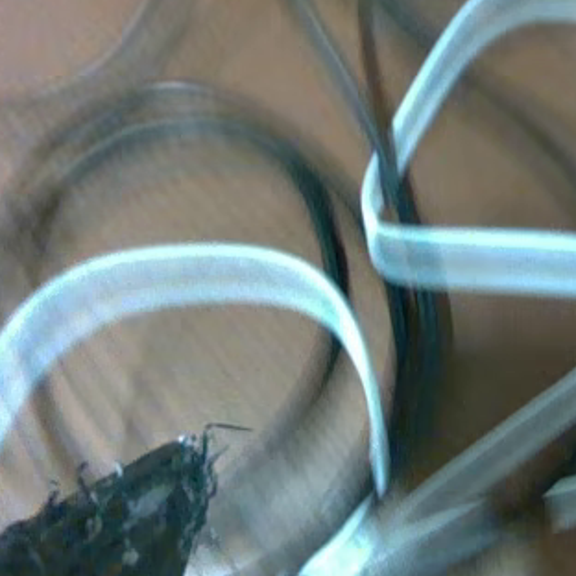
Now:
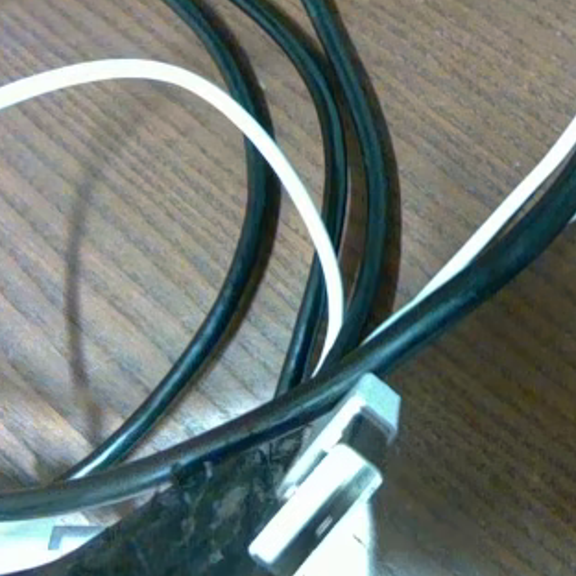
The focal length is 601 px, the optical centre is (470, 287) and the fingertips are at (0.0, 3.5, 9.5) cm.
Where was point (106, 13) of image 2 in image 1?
[217, 199]
